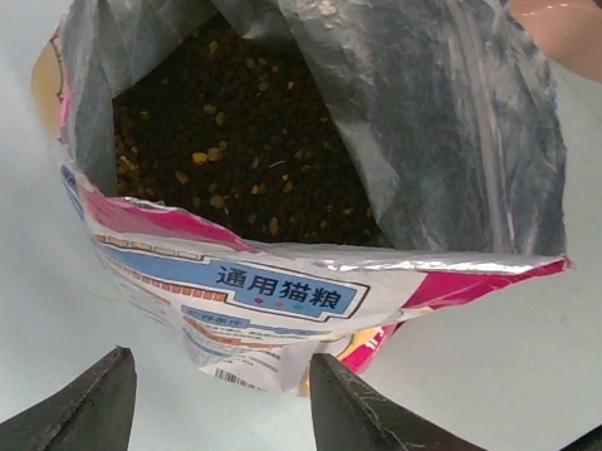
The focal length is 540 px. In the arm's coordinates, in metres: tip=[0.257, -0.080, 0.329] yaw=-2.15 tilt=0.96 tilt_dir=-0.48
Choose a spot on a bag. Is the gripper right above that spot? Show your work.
Bag: pixel (426, 63)
Spot straight below the gripper: (252, 351)
Offset right in the image ≈ 0.078 m
Offset up in the image ≈ 0.122 m
Image right, in the arm's axes = (cos(yaw), sin(yaw)) = (cos(-2.15), sin(-2.15)) = (-0.547, -0.837)
Image up, in the arm's axes = (-sin(yaw), cos(yaw)) = (0.837, -0.547)
Move = offset right × image right + offset up × image up = 0.078 × (-0.547, -0.837) + 0.122 × (0.837, -0.547) = (0.059, -0.132) m
Target = tip + move = (0.257, -0.080) + (0.059, -0.132) = (0.316, -0.212) m
Length of the move = √(0.059² + (-0.132)²) = 0.145 m
Lined up (within 0.02 m)? 0.145 ≥ 0.02, so no
